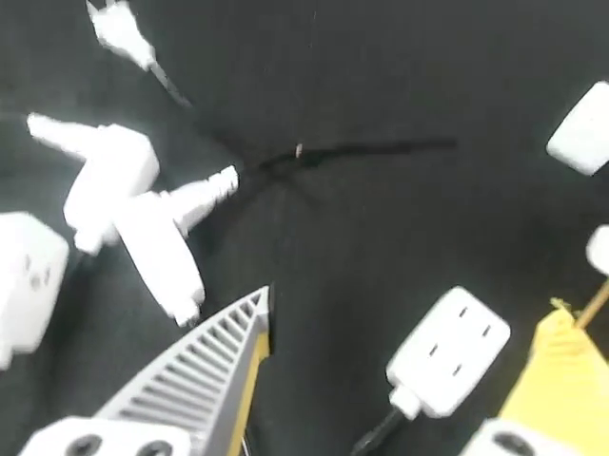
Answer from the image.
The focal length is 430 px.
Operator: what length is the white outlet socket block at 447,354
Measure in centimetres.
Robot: 6.1 centimetres.
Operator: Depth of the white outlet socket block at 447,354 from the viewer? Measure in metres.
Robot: 0.176 metres.
